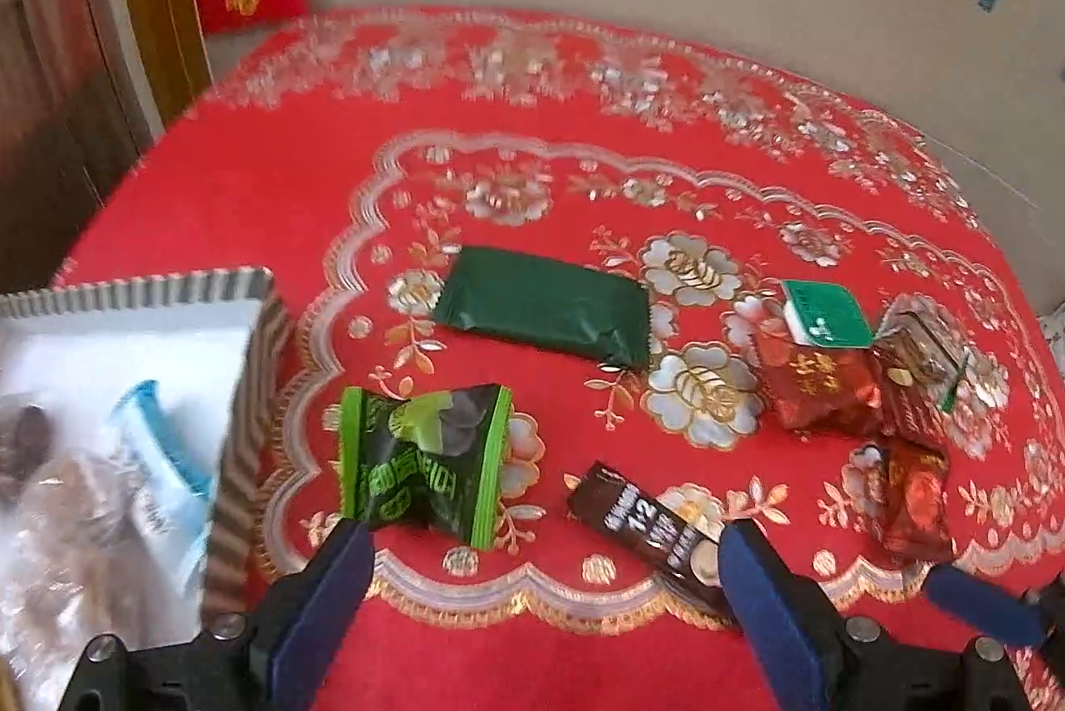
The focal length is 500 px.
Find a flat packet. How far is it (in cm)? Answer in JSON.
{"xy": [547, 314], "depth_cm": 21.6}
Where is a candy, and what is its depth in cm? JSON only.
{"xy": [425, 464], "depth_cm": 15.4}
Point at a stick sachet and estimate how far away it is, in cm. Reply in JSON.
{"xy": [656, 541], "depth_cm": 17.2}
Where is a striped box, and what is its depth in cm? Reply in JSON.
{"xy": [243, 427], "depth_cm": 15.3}
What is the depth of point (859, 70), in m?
0.454
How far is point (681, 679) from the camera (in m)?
0.157
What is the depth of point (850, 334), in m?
0.230
